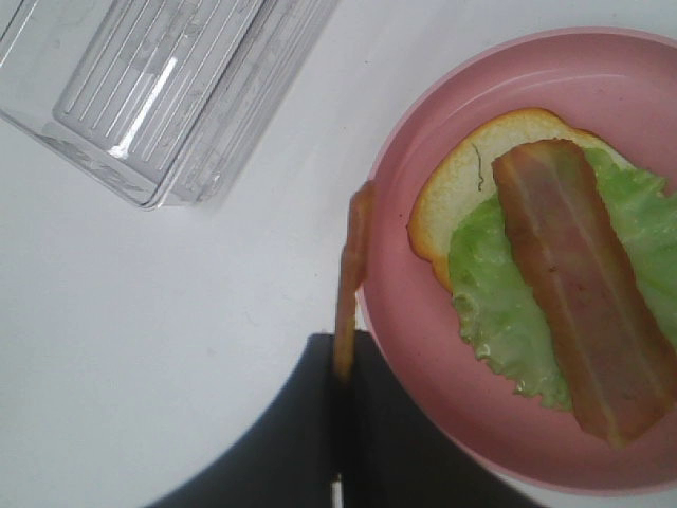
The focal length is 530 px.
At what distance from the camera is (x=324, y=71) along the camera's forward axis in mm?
295

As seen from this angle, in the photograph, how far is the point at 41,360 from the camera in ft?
1.047

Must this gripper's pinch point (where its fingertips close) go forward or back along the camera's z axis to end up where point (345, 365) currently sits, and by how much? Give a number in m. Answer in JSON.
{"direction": "back", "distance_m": 0.019}

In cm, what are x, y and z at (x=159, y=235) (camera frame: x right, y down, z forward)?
(-10.4, 0.1, 30.9)

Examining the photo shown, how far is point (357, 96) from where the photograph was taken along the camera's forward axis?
29.0 cm

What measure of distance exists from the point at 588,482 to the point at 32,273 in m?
0.320

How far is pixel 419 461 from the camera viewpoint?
7.0cm

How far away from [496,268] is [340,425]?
0.154 meters

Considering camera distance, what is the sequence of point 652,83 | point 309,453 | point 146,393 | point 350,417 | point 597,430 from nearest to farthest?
point 309,453 < point 350,417 < point 597,430 < point 652,83 < point 146,393

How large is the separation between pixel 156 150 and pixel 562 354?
24.2cm

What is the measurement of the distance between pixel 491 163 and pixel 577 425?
0.424 feet

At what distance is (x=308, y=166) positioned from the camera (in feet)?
0.962

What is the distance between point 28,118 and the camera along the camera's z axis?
0.322 m

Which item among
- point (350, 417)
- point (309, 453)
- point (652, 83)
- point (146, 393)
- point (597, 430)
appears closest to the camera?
point (309, 453)

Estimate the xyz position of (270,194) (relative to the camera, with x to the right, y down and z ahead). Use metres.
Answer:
(-0.038, -0.023, 0.297)

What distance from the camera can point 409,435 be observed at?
7.7 centimetres

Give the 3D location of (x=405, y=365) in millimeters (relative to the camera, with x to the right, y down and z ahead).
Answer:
(32, 63, 256)

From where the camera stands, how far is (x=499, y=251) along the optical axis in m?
0.241

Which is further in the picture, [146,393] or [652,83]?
[146,393]

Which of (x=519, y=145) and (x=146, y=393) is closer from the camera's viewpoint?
(x=519, y=145)

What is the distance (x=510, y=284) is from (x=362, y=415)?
0.568ft

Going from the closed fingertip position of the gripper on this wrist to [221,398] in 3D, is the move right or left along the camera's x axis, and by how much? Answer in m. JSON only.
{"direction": "left", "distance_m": 0.065}

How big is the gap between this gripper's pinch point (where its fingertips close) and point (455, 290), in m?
0.138

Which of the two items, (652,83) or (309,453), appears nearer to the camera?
(309,453)

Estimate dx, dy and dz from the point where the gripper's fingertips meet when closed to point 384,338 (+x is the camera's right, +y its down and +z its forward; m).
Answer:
(0.022, 0.019, 0.134)

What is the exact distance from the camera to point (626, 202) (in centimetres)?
23.8

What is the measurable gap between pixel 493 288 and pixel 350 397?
0.530 ft
